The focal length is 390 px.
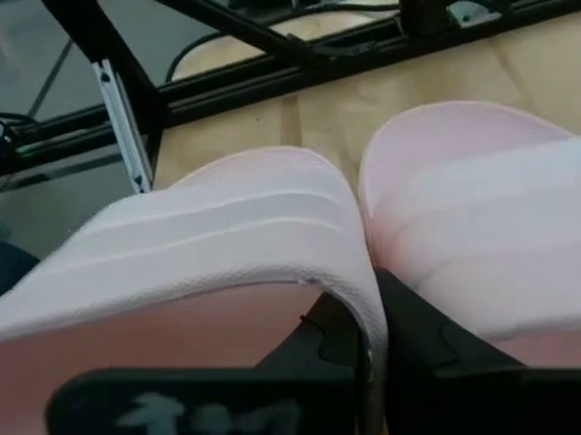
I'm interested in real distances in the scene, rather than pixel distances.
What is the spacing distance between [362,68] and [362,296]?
0.464 metres

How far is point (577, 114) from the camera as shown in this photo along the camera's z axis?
14.15 inches

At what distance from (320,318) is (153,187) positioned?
1.526 feet

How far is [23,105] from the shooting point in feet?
9.570

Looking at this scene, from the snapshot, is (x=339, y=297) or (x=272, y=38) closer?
(x=339, y=297)

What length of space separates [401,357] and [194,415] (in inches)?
1.74

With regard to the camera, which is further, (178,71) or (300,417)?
(178,71)

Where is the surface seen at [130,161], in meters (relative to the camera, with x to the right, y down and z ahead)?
(-0.195, -0.069, 0.497)

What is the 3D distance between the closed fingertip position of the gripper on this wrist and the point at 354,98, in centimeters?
40.3

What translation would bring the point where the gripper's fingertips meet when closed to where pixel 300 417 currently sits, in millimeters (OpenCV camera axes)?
(-19, -1, -72)

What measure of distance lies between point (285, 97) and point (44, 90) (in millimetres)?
3104

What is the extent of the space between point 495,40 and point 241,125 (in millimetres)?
331

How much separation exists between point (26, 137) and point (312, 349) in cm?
70.0

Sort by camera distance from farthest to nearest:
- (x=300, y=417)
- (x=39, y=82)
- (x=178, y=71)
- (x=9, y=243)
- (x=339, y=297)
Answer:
1. (x=39, y=82)
2. (x=9, y=243)
3. (x=178, y=71)
4. (x=339, y=297)
5. (x=300, y=417)

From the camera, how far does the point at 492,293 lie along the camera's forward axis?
0.090 m

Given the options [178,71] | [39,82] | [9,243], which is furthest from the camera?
[39,82]

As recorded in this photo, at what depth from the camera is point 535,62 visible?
0.415 metres

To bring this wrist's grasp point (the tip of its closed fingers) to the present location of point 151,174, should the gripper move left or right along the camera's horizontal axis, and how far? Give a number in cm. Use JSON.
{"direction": "left", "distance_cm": 19.4}

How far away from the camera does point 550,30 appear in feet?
1.429

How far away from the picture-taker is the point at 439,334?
6.6 centimetres

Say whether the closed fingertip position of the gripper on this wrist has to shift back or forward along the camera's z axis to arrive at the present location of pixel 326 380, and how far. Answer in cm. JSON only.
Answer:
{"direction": "back", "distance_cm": 7.3}

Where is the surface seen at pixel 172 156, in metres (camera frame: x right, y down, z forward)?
(-0.153, -0.080, 0.527)

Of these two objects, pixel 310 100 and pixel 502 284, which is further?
pixel 310 100

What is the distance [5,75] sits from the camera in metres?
3.317

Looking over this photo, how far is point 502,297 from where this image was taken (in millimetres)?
88

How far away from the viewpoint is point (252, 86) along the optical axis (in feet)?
1.732

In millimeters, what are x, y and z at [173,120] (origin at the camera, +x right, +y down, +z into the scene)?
(-161, -136, 562)
